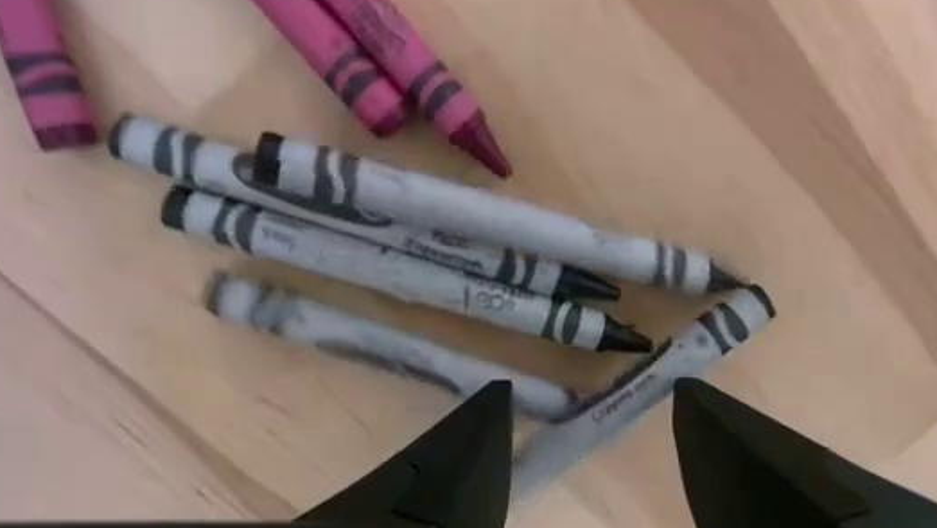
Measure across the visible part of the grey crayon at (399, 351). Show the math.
Real span ≈ 7.0 cm
Edges: (209, 289), (571, 407)
Span in the image = √((571 − 209)² + (407 − 289)²) = 381 px
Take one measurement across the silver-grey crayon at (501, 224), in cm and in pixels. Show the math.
Real span ≈ 8.9 cm
Edges: (257, 157), (733, 288)
Span in the image = √((733 − 257)² + (288 − 157)²) = 494 px
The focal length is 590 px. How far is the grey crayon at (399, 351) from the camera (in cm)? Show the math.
Depth = focal length × real span ÷ span in the image = 590 × 7.0 ÷ 381 = 10.8 cm
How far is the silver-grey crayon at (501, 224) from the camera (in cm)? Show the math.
Depth = focal length × real span ÷ span in the image = 590 × 8.9 ÷ 494 = 10.6 cm
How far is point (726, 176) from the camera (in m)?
0.11
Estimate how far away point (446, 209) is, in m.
0.10
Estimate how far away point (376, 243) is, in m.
0.10
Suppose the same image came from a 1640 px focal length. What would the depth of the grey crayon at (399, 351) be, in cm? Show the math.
Depth = focal length × real span ÷ span in the image = 1640 × 7.0 ÷ 381 = 30.1 cm
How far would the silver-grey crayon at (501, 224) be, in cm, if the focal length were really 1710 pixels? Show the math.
Depth = focal length × real span ÷ span in the image = 1710 × 8.9 ÷ 494 = 30.8 cm
